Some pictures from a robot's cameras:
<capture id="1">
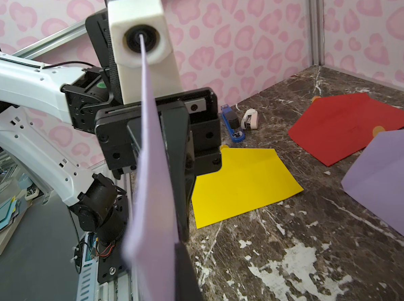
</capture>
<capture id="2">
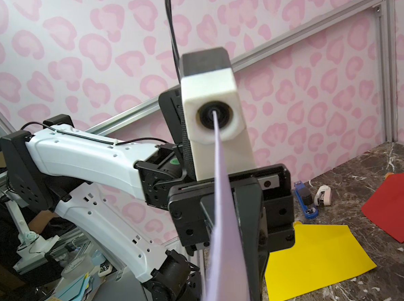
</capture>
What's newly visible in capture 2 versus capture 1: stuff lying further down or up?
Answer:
up
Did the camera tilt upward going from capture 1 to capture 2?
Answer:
yes
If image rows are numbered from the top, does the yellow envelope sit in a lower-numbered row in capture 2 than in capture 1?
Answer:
no
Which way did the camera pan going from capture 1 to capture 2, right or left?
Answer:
left
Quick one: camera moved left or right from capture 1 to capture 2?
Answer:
left
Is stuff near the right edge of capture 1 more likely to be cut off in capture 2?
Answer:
yes
